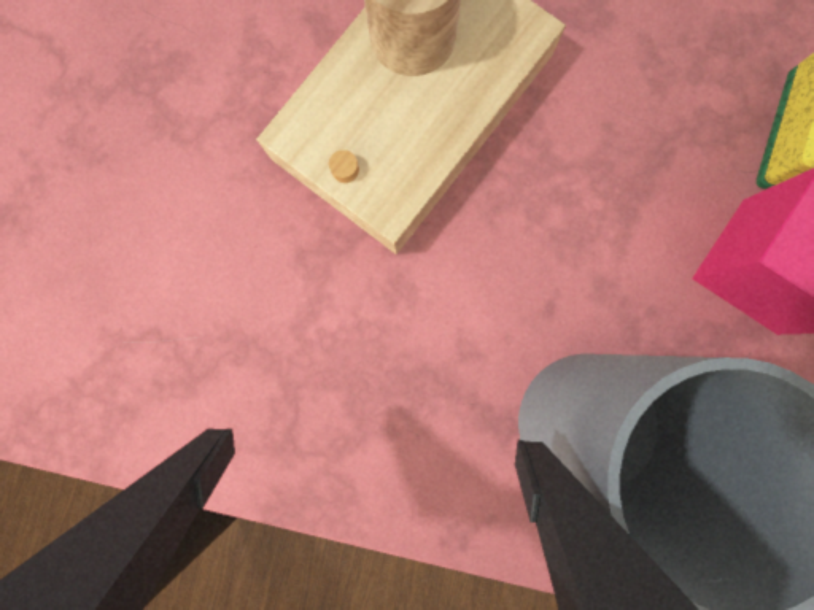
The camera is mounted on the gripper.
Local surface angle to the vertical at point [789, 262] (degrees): 90
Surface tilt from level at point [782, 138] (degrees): 88
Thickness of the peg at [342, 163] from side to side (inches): 0.5
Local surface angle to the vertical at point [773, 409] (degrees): 0
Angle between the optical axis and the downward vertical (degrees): 5
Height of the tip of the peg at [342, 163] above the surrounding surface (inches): 0.3
